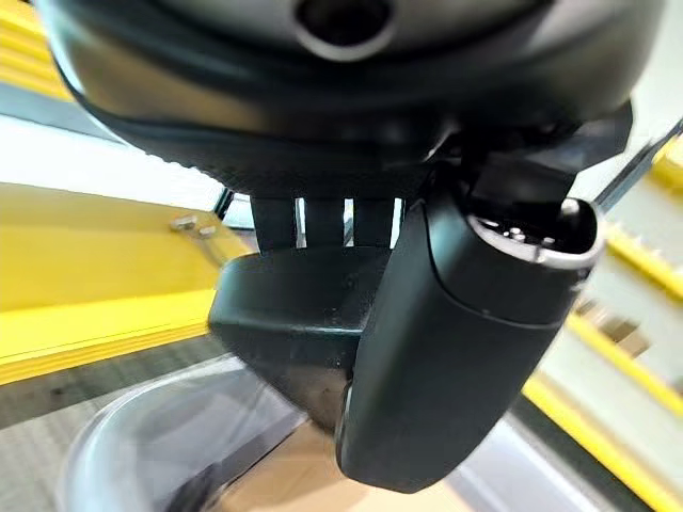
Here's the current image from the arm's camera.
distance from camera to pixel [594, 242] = 0.066 meters
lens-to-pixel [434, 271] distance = 0.072 meters
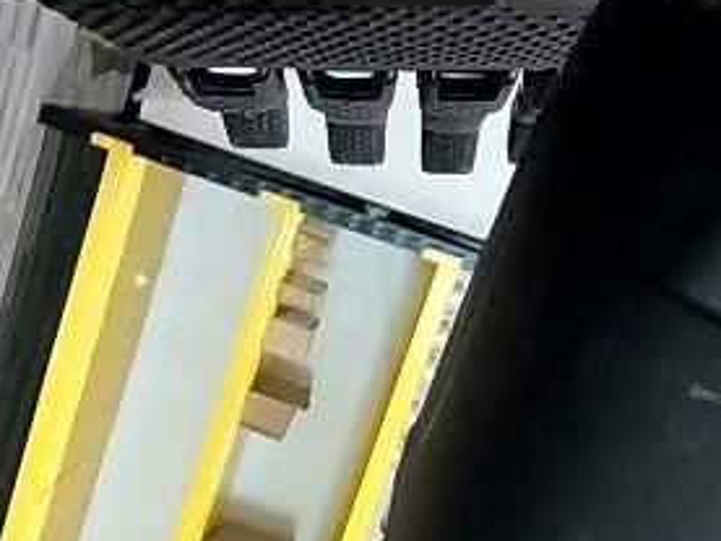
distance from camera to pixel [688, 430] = 0.073 meters
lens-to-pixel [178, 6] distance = 0.088 meters
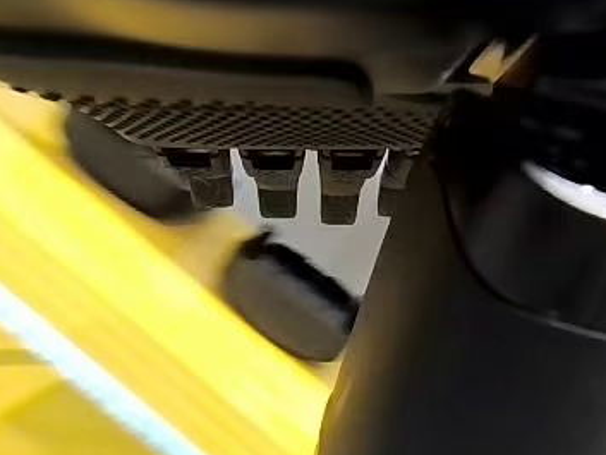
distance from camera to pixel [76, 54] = 0.064 meters
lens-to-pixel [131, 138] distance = 0.093 meters
